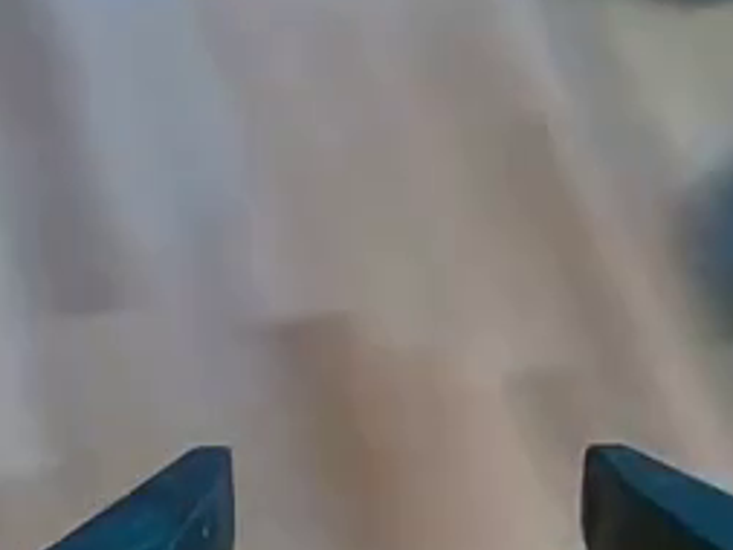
[INFO] camera-to-pixel <189, 62> distance: 39.4 cm
[INFO] distance from pixel <517, 270> to pixel <670, 493>: 31.7 cm
[INFO] pixel <664, 447> camera distance: 39.4 cm
[INFO] depth order pixel <604, 282> vs pixel <670, 493> - farther: pixel <604, 282>
[INFO] lens-to-pixel <276, 467> distance: 34.1 cm
[INFO] line length pixel <276, 467> to pixel <189, 62>: 17.3 cm
